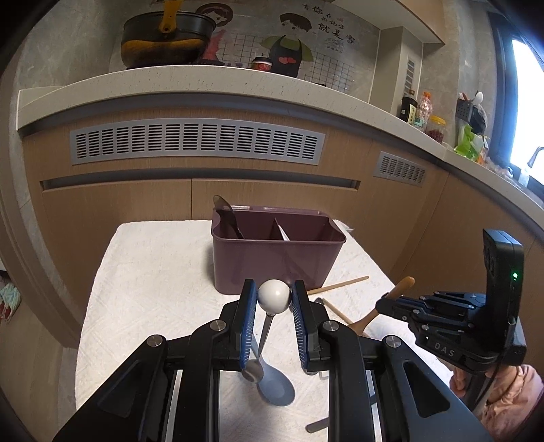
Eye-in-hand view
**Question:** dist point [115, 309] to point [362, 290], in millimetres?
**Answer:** ~411 millimetres

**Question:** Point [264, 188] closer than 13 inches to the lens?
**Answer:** No

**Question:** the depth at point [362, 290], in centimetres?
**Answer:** ~35.1 centimetres

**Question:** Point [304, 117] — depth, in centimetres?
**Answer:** ~40.5 centimetres

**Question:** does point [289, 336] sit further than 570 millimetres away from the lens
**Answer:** No

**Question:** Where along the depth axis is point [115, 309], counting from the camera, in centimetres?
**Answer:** ~22.0 centimetres

